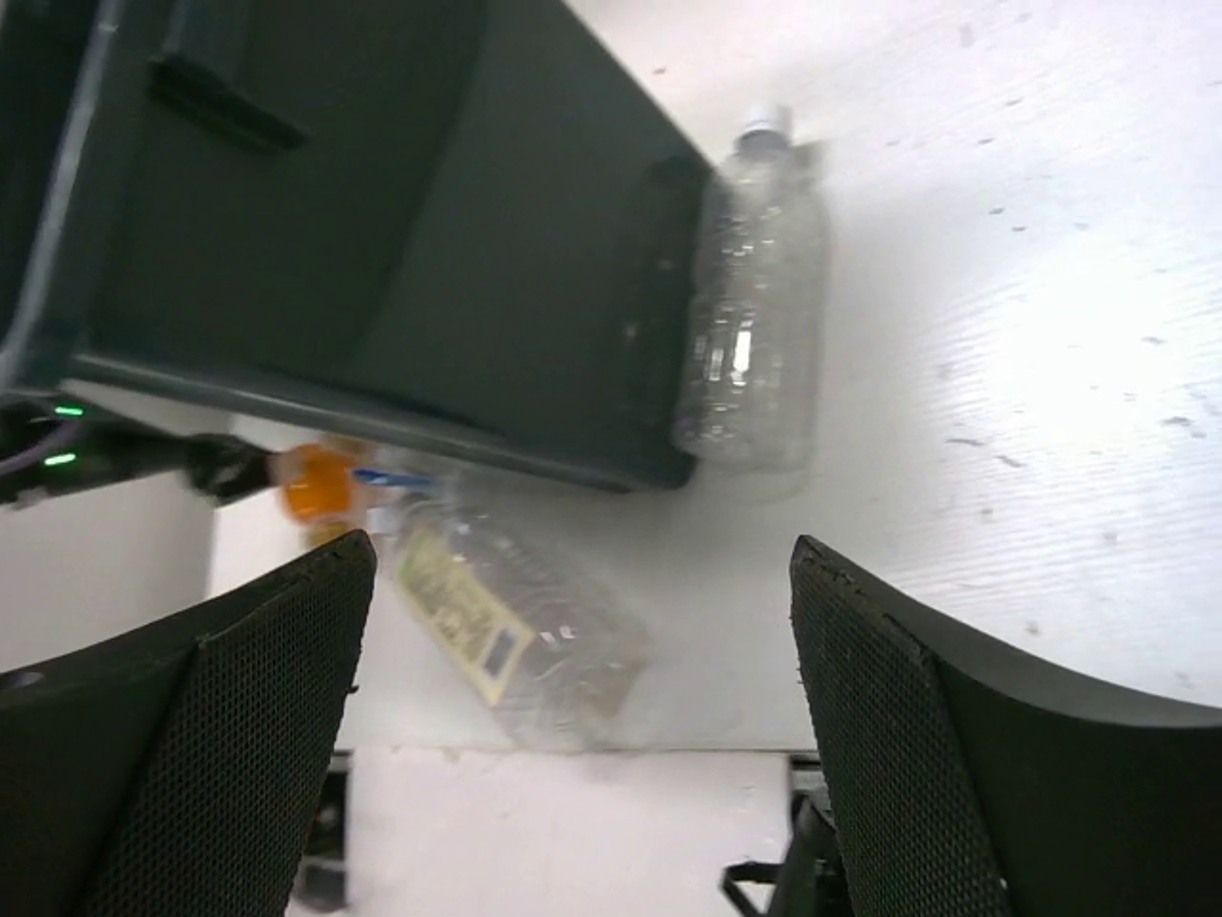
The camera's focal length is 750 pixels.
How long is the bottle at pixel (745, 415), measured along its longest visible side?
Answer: About 21.0 cm.
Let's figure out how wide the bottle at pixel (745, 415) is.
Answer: About 7.0 cm.
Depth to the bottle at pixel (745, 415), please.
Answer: Looks like 40.4 cm.
